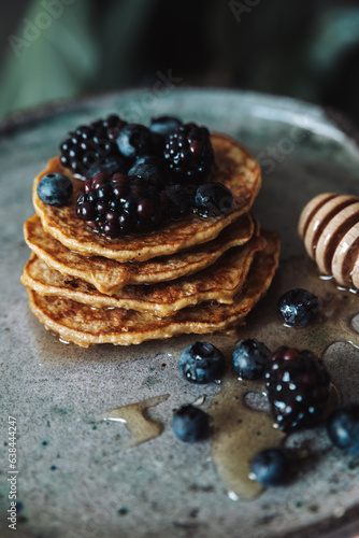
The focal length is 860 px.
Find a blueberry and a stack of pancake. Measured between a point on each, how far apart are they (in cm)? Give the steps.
Blueberry: at (201, 363), depth ~ 26.7 cm
Stack of pancake: at (151, 266), depth ~ 28.0 cm
Difference across the image ~ 3.4 cm
Depth difference = 28.0 - 26.7 = 1.3 cm
Straight-line distance = sqrt(difference across the image**2 + depth difference**2) = sqrt(3.4**2 + 1.3**2) = 3.6 cm
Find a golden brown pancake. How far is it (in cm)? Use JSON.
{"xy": [149, 325], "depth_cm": 28.0}
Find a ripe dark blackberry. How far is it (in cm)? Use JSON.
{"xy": [120, 204], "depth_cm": 27.4}
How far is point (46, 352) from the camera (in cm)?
28.5
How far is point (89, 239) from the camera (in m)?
0.280
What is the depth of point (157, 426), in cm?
26.1
